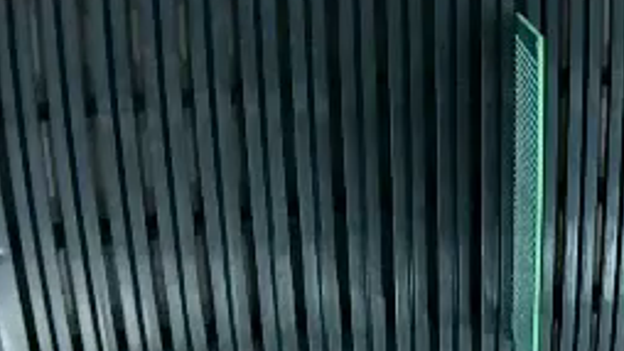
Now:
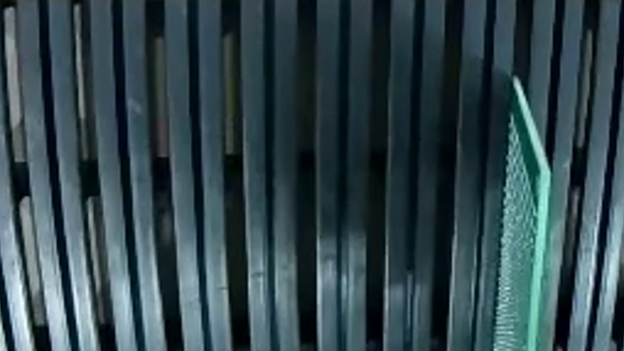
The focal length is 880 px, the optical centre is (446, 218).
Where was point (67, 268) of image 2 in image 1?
[214, 162]
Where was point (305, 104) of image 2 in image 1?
[378, 40]
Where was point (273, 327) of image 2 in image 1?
[360, 199]
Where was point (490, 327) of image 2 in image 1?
[510, 192]
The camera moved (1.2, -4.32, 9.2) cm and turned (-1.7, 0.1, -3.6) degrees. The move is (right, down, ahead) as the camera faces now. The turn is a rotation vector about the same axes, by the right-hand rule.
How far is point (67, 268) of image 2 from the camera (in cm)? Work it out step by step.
Match in image 1: (214, 162)
Lens distortion: too large to triangulate
Depth ≈ 19.0 cm
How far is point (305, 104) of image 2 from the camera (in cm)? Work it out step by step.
Match in image 1: (378, 40)
Lens distortion: small
Corrected for the turn = (378, 40) rotated by (1.7, -0.1, 3.6) degrees = (388, 9)
Shift in y = 9 − 104 = -95 px
Pixels from centre = 9 − 218 = -209 px
Depth = (focal length × move down − pixels from centre × move ahead) / shift = (880 × (-4.32) − (-209) × 9.2) / (-95) = (-3801.6 − (-1922.8)) / (-95) = -1878.8 / (-95) = 19.8 cm
